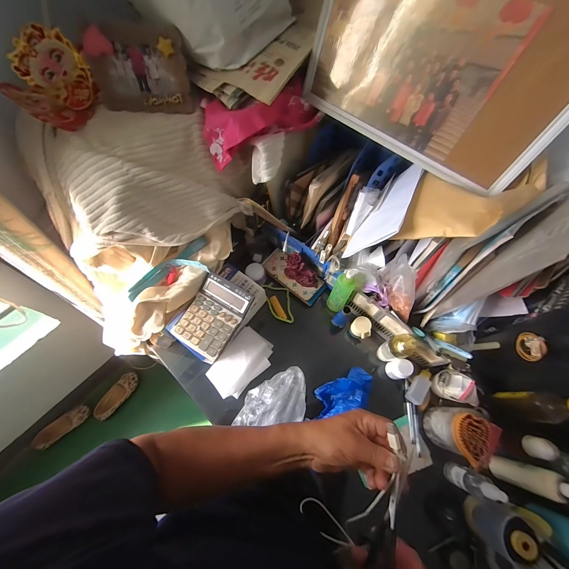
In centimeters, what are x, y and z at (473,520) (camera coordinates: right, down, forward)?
(38.1, 47.5, 52.4)

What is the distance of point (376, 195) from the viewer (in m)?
0.570

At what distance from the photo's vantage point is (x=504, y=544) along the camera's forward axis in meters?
0.424

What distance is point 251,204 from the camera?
542 millimetres

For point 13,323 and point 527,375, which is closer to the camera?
point 527,375

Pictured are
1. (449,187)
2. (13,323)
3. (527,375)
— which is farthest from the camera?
(13,323)

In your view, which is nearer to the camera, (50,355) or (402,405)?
(402,405)

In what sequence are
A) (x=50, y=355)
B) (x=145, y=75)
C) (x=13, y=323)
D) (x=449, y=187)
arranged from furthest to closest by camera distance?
(x=50, y=355) > (x=13, y=323) > (x=145, y=75) > (x=449, y=187)

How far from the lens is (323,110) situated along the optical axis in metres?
0.520

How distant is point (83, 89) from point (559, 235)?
0.779m

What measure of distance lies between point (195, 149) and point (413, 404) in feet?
2.430

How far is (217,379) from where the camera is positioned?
635 millimetres

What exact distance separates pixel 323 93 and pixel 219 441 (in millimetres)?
626

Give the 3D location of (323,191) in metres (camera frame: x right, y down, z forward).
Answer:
(0.087, -0.209, 0.581)

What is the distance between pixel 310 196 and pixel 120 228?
39.5 cm

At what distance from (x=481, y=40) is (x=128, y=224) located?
0.629m

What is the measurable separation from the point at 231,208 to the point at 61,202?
368 mm

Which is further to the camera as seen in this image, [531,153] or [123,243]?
[123,243]

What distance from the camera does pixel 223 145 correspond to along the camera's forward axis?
51.7 centimetres

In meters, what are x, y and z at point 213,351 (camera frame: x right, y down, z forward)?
(-0.160, 0.150, 0.584)

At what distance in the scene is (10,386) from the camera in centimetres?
102.6

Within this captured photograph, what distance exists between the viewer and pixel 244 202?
0.533m

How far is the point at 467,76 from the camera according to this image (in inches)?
14.74
